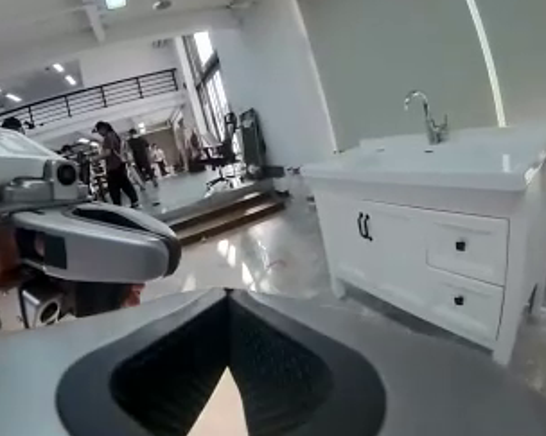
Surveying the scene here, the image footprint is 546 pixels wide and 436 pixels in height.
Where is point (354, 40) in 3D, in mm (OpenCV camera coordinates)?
(828, -1639, 2202)

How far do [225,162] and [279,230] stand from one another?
2014mm

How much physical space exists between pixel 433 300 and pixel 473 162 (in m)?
0.584

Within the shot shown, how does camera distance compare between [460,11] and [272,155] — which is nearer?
[460,11]

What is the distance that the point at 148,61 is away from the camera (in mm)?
3738

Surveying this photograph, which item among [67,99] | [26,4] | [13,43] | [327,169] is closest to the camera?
[327,169]

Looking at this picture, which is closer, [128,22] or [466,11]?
[466,11]

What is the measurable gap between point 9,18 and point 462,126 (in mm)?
4386

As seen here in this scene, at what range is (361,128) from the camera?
2.655 meters

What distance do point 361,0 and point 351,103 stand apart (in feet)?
3.323

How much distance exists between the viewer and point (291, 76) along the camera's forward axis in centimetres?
306.4

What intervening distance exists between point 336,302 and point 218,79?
13.145 ft

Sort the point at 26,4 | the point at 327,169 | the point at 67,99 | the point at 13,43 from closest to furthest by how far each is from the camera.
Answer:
the point at 327,169
the point at 26,4
the point at 13,43
the point at 67,99

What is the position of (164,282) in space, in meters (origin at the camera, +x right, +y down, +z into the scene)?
(-0.927, 0.589, 2.278)

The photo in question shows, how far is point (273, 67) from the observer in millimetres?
3273

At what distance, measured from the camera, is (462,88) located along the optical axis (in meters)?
1.630

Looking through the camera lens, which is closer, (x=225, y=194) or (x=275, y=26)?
(x=275, y=26)

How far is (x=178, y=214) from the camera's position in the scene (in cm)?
347.6

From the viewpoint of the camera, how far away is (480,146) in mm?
885

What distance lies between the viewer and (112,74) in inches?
139.15

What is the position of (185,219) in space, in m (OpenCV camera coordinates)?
(-1.095, 0.044, 3.350)

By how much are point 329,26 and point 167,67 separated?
2.978 meters

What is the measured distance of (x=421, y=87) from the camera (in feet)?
6.229
